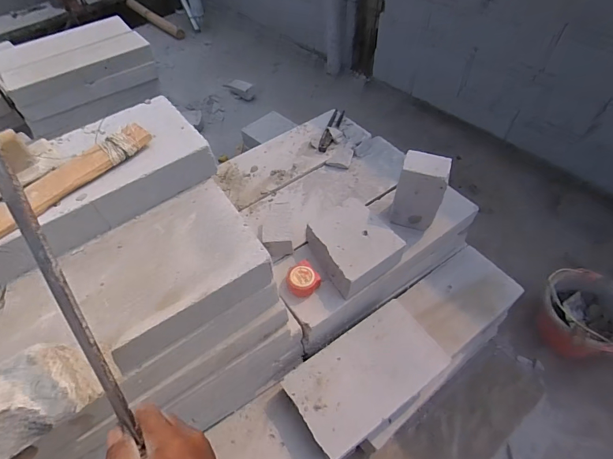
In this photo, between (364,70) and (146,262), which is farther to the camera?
(364,70)

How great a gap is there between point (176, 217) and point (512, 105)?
6.181 ft

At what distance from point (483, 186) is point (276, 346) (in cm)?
140.9

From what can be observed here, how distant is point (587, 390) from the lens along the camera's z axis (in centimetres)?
122.3

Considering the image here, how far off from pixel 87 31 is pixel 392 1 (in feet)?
5.180

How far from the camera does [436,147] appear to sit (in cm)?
199.7

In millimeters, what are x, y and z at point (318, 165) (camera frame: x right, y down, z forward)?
(37, -201, 1151)

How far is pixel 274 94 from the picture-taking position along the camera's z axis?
91.76 inches

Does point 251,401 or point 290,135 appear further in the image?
point 290,135

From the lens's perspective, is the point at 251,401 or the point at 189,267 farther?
the point at 251,401

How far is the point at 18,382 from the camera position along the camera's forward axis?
0.316m

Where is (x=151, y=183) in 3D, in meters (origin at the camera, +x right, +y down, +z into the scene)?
(-0.270, -0.081, 0.636)

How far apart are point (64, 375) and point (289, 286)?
564 millimetres

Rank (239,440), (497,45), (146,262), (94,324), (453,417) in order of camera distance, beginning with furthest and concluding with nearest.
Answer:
(497,45) > (453,417) > (239,440) > (146,262) > (94,324)

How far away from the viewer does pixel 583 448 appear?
44.21 inches

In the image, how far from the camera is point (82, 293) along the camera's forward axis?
1.843 feet

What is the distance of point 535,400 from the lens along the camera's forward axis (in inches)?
48.45

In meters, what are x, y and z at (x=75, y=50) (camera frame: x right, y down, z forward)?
(-1.053, -0.818, 1.671)

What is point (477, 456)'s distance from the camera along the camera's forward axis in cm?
113.5

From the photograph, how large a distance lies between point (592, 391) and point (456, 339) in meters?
0.696

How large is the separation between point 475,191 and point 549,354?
836mm

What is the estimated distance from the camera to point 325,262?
915 mm

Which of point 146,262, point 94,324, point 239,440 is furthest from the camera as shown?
point 239,440
